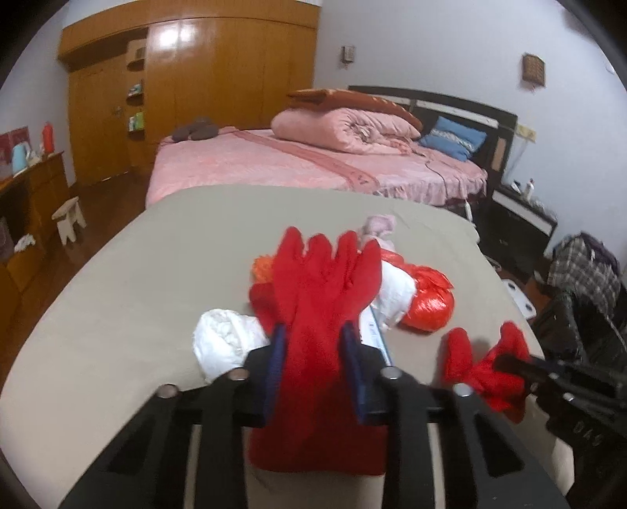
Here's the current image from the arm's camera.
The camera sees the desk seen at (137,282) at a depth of 0.20 m.
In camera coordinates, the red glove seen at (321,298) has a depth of 0.13 m.
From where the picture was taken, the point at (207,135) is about 1.36 m away.
